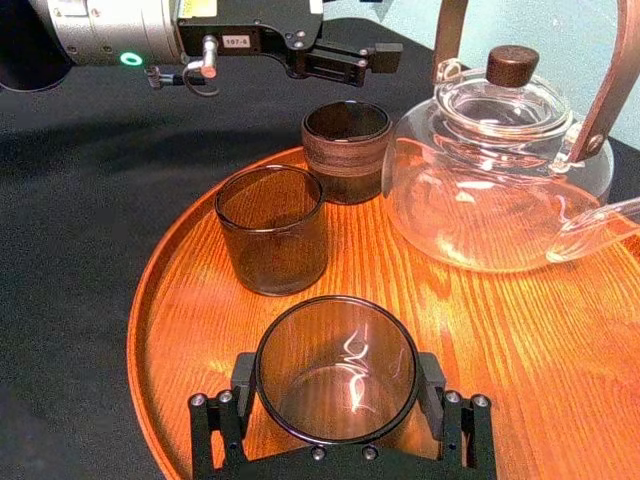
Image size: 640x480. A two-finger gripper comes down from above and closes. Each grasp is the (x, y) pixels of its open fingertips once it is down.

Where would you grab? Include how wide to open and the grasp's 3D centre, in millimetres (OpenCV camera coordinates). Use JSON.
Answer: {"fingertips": [[209, 242], [341, 216]], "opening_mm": 88, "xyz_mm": [-30, -11, 260]}

